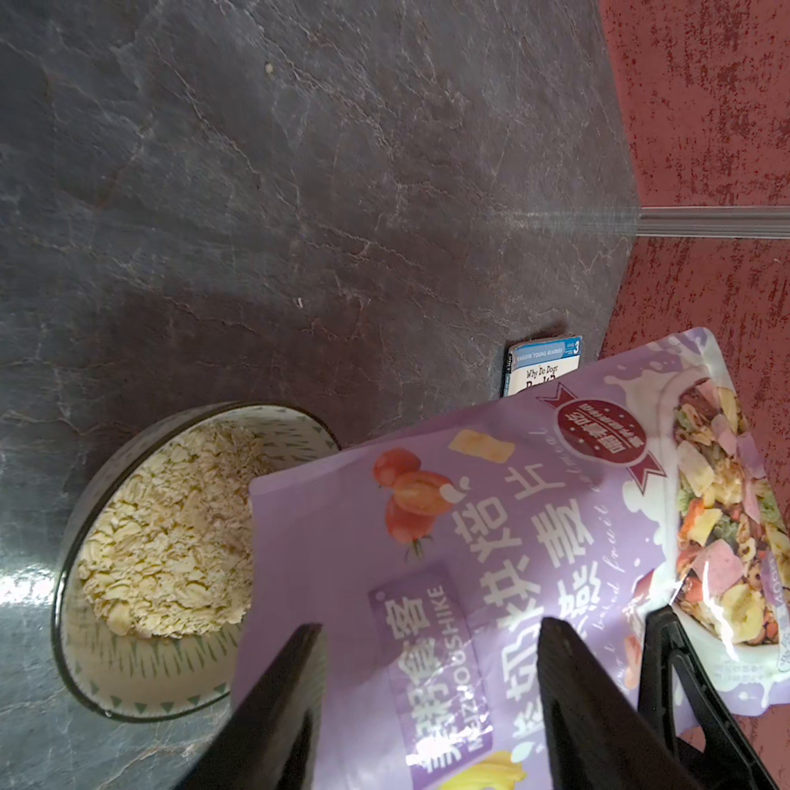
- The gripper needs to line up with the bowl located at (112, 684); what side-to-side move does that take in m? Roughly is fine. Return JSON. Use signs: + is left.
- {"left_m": 0.11}
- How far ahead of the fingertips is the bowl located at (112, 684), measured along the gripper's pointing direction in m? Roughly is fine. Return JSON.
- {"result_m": 0.03}
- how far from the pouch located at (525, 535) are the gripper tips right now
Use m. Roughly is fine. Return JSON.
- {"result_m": 0.06}
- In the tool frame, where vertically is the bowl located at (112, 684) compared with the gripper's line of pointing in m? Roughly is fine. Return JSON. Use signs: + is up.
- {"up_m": -0.06}
